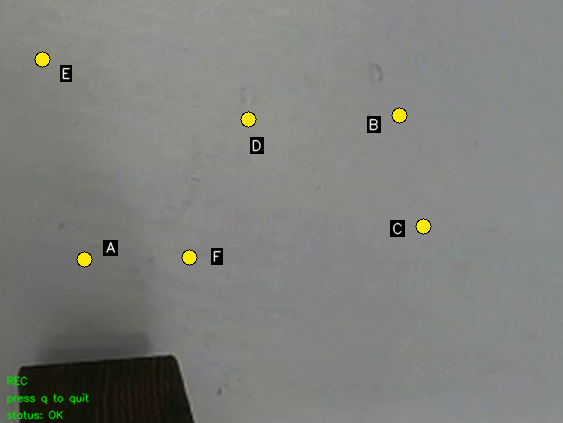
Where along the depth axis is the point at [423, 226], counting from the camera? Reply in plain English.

I'd estimate 17.6 cm.

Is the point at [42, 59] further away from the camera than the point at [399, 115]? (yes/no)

No.

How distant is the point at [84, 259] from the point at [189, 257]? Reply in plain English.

Estimated: 2.0 cm.

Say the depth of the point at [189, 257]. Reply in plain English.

The point at [189, 257] sits about 16.1 cm away.

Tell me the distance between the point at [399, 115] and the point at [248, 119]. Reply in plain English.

Close to 2.9 cm.

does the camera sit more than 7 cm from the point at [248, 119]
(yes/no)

Yes.

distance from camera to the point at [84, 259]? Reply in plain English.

Maybe 15.3 cm.

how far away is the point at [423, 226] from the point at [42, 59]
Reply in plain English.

Just about 8.1 cm.

